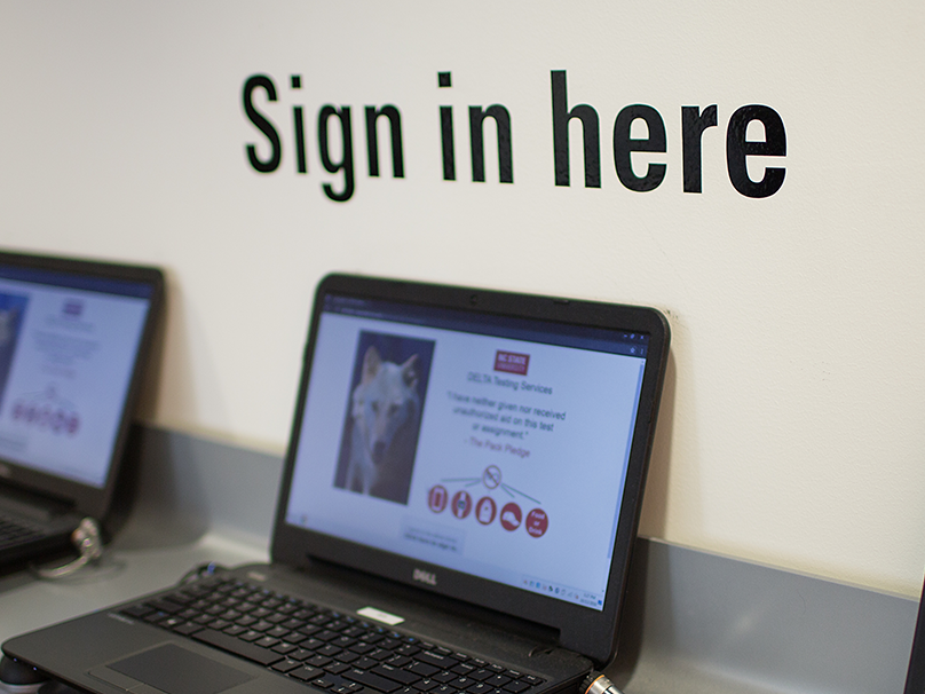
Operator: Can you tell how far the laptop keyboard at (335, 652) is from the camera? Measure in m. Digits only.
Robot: 1.165
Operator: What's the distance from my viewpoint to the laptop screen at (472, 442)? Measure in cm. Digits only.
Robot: 123.9
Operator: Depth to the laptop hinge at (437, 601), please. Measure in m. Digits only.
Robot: 1.253
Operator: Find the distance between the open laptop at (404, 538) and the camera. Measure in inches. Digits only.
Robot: 50.3
